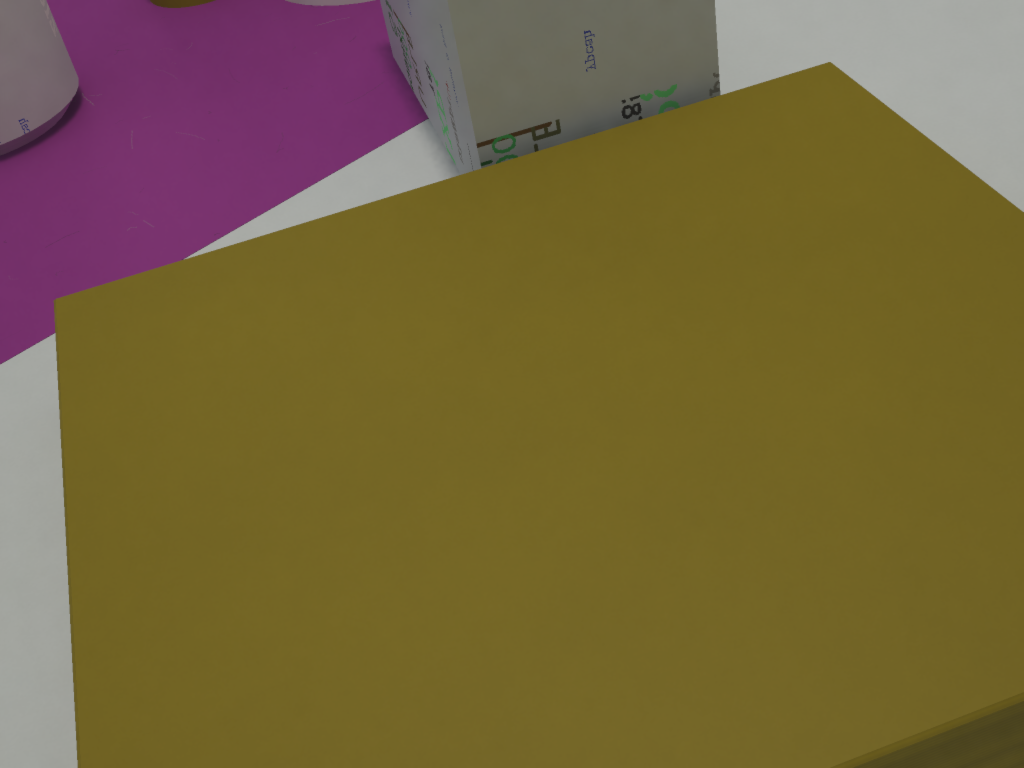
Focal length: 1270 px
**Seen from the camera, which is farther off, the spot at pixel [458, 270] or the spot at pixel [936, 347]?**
The farther one is the spot at pixel [458, 270].

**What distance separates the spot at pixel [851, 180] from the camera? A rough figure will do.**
I'd say 0.29 m.

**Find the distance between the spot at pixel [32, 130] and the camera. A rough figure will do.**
0.42 m.

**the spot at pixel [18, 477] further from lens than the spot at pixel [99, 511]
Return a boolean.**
true

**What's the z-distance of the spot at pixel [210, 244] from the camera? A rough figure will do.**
Close to 0.36 m.

